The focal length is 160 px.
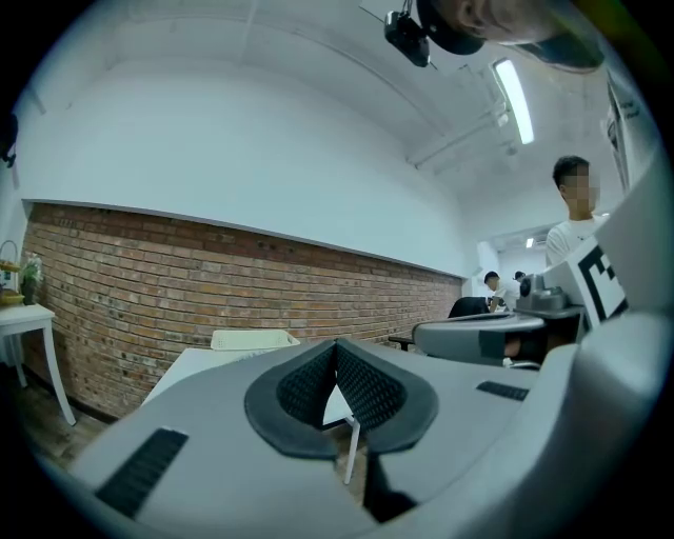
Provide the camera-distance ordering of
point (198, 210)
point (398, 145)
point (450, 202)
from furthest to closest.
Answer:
point (450, 202) > point (398, 145) > point (198, 210)

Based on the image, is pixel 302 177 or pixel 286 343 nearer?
pixel 286 343

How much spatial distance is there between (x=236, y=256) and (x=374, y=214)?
102.9 cm

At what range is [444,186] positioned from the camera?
227.0 centimetres

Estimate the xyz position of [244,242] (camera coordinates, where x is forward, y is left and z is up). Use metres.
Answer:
(0.850, 0.514, 0.132)

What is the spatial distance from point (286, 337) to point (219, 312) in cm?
39.7

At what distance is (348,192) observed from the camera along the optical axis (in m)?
1.109

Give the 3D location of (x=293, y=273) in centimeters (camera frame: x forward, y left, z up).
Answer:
(97.5, 25.2, -4.9)

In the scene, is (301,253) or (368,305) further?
(368,305)

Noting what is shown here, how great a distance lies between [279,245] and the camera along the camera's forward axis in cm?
95.1

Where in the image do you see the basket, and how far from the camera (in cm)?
(251, 340), 69.8 cm

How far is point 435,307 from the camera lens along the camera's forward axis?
178.3cm

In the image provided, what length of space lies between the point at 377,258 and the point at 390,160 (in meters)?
1.126

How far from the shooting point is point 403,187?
1522 mm

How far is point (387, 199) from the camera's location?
1331 mm

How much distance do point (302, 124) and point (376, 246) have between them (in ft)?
3.692

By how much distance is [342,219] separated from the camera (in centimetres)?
104.9

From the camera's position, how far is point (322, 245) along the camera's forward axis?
99.8cm
